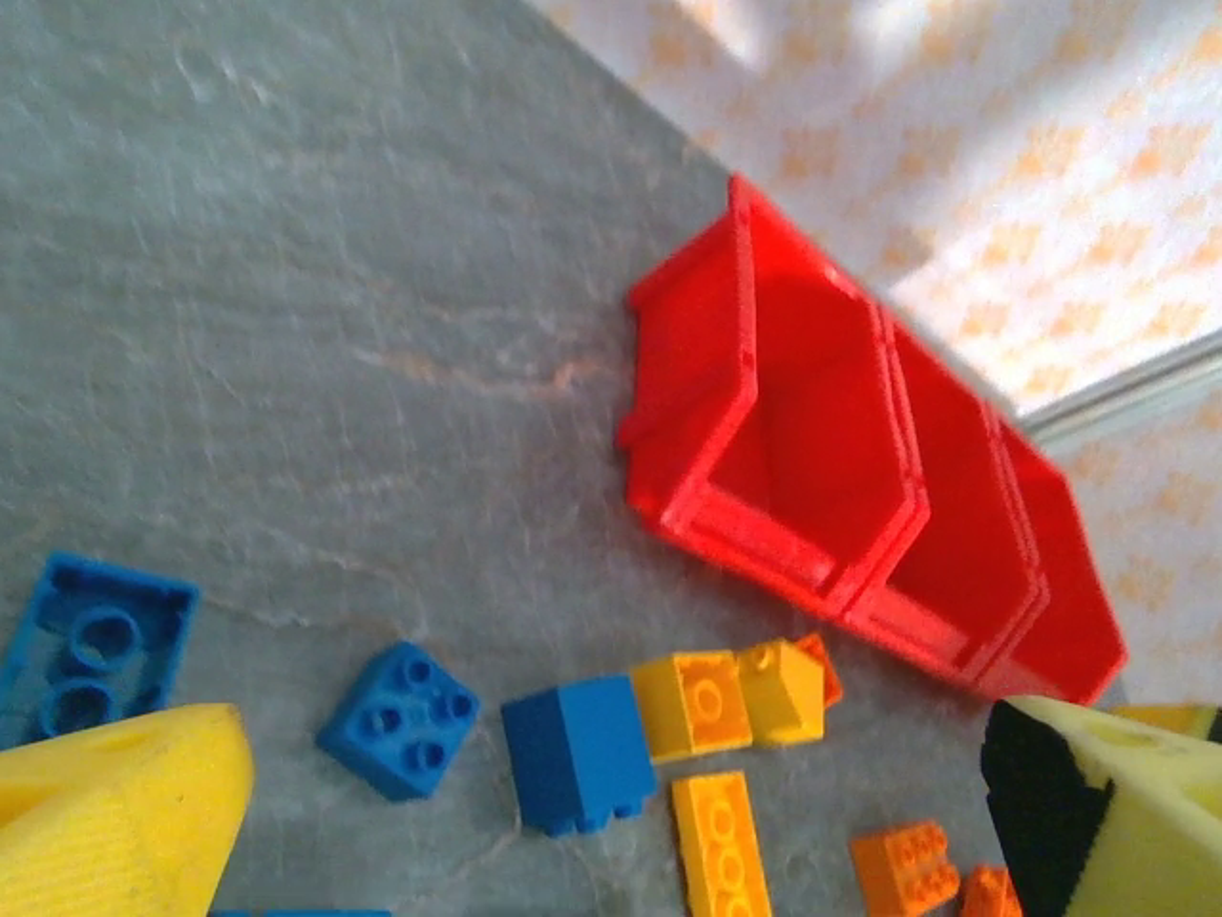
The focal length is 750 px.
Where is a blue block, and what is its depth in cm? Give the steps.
Position in the image: (579, 753)
Opposite edges: (564, 687), (596, 830)
Size in pixels = sqrt((596 - 564)**2 + (830 - 687)**2) = 147 px
True size ~ 4.2 cm
Distance = focal length * true size / size in pixels = 750 * 4.2 / 147 = 21.4 cm
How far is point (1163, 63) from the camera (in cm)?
52.5
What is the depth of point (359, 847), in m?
0.204
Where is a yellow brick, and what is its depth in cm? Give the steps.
Position in the image: (690, 696)
Opposite edges: (641, 716), (742, 693)
Size in pixels = sqrt((742 - 641)**2 + (716 - 693)**2) = 104 px
True size ~ 3.7 cm
Distance = focal length * true size / size in pixels = 750 * 3.7 / 104 = 26.7 cm
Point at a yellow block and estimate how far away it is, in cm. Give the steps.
Position in the image: (783, 679)
Opposite edges: (781, 640), (781, 744)
Size in pixels = 744 - 640 = 104 px
True size ~ 4.3 cm
Distance = focal length * true size / size in pixels = 750 * 4.3 / 104 = 31.0 cm
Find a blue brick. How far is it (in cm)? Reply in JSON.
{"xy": [96, 650], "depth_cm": 16.8}
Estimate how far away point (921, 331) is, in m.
0.745
